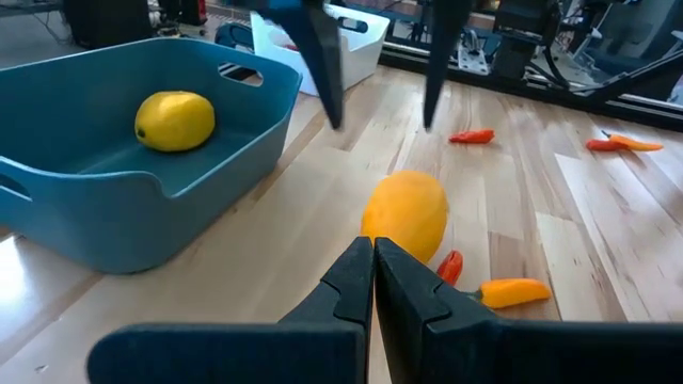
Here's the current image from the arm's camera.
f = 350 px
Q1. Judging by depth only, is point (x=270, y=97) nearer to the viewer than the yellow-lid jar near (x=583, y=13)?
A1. I'd need a view that shows the yellow-lid jar, and this one doesn't.

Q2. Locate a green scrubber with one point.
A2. I can't see the green scrubber here.

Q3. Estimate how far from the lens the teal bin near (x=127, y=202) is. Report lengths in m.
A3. 0.157 m

